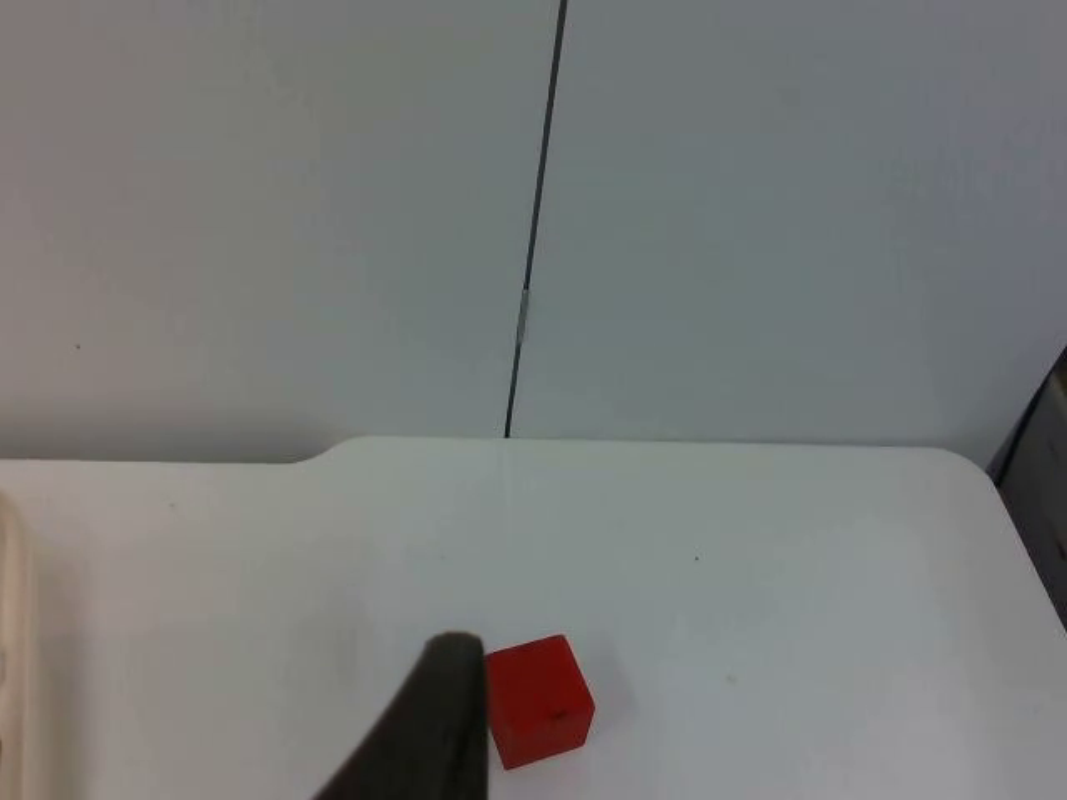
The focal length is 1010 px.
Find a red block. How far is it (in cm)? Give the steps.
Position in the image: (542, 707)
Edges: (519, 646), (554, 753)
Span in pixels = sqrt((554 - 519)**2 + (753 - 646)**2) = 113 px
Physical span ~ 6.4 cm
Depth = focal length * physical span / span in pixels = 1010 * 6.4 / 113 = 57.2 cm
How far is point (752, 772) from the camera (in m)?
0.60
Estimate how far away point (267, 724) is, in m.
0.59
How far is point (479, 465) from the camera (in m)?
0.75
